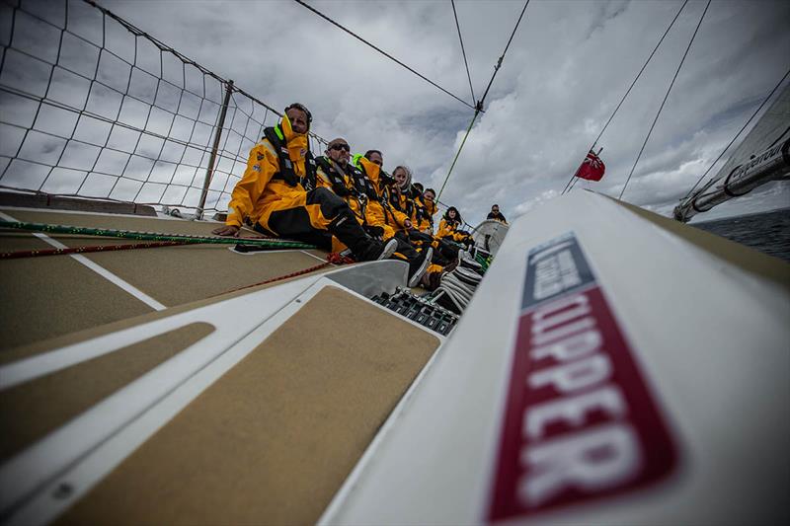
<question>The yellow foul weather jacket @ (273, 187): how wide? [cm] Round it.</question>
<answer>63</answer>
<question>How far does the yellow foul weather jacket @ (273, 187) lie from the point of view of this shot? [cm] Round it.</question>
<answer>235</answer>
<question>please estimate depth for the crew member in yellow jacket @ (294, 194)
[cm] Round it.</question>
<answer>227</answer>
